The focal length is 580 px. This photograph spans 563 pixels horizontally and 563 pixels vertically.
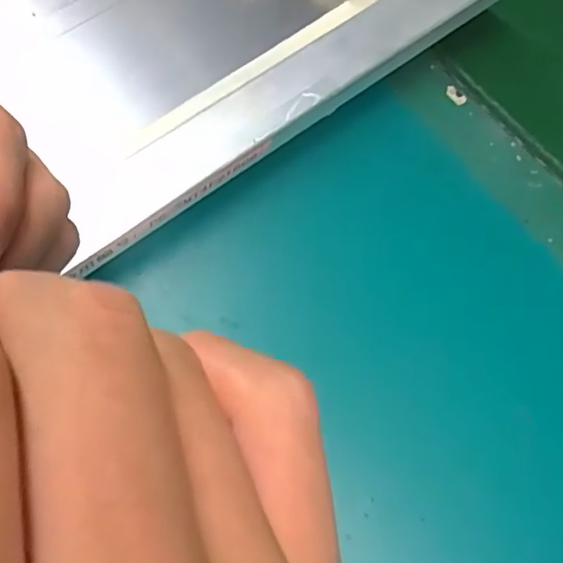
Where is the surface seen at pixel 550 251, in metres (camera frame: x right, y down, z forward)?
(0.157, -0.023, 0.385)

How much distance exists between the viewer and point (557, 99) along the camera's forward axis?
0.424 meters

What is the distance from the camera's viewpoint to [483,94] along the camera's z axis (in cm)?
41.5

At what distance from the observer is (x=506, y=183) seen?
15.47 inches

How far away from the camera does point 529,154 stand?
403mm

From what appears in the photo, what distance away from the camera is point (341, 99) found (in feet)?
1.164

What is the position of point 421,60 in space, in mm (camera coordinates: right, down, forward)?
(96, -157, 405)

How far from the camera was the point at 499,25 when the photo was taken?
1.461 ft

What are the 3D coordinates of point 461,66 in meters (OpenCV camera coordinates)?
(0.125, -0.155, 0.418)

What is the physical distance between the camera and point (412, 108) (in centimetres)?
40.1

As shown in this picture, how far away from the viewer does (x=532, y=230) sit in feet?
1.264

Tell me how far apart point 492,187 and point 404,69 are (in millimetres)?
99

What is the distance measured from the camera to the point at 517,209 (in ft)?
1.272
